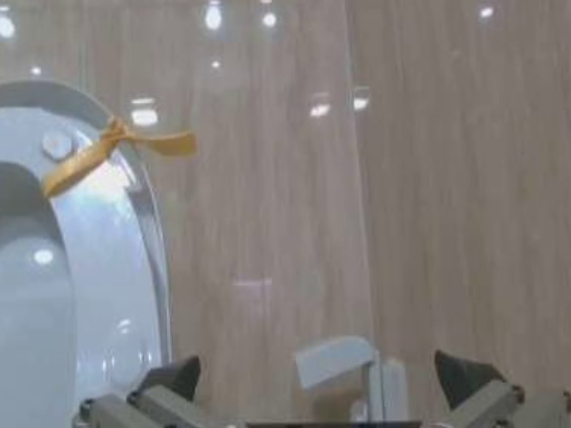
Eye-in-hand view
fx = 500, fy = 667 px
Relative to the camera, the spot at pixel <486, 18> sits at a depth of 403 mm.
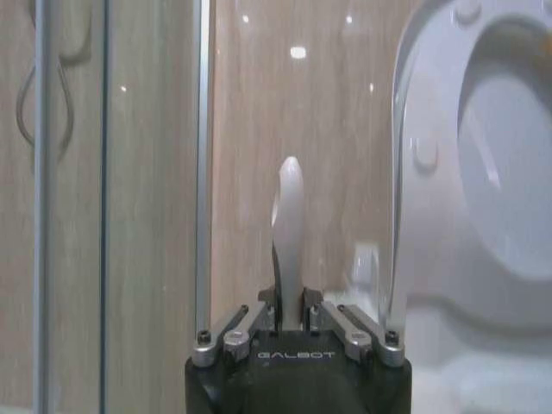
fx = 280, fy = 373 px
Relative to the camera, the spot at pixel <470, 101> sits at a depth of 488 mm.
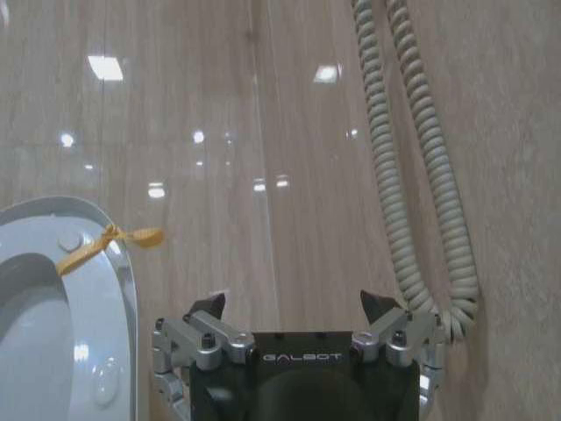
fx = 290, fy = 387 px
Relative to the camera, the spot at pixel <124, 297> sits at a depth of 455 mm.
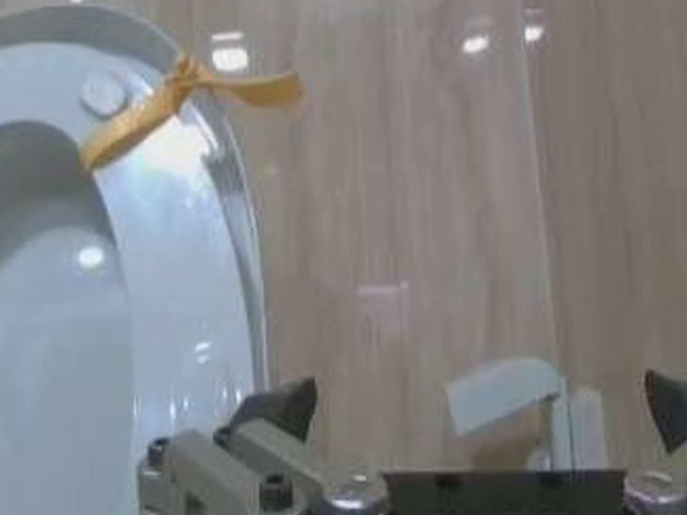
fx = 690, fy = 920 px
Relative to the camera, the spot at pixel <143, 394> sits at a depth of 468 mm.
